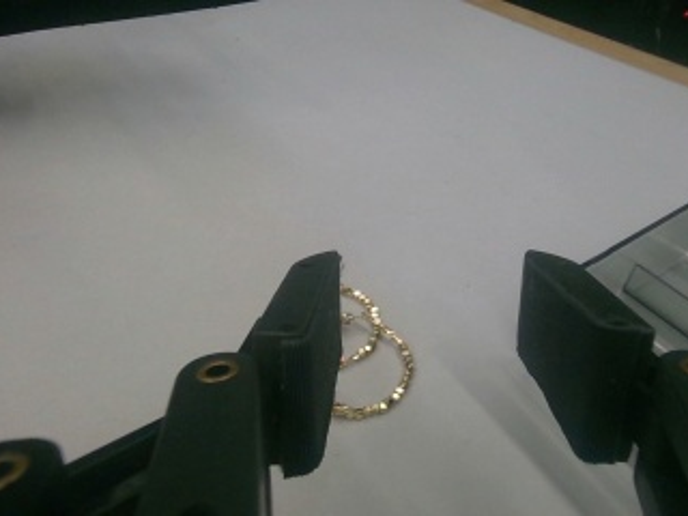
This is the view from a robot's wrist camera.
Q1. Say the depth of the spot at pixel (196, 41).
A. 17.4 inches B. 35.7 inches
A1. A.

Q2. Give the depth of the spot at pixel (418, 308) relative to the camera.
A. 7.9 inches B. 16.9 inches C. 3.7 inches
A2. A.

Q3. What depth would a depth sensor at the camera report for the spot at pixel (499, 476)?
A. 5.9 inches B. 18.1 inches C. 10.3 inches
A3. A.

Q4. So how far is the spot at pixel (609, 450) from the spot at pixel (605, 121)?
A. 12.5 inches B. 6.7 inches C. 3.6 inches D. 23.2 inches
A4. A.

